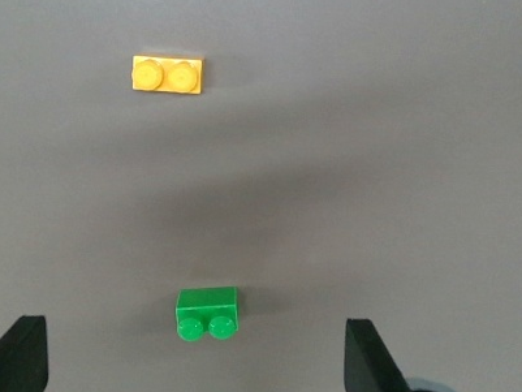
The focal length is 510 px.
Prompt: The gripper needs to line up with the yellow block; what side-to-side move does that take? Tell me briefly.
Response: It's 6.0 centimetres to the left.

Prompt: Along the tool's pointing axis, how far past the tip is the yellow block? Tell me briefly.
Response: I'd say 30.0 centimetres.

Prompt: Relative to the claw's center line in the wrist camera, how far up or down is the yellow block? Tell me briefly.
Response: Roughly 9.5 centimetres up.

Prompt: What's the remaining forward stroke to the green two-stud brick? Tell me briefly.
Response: 34.0 centimetres or so.

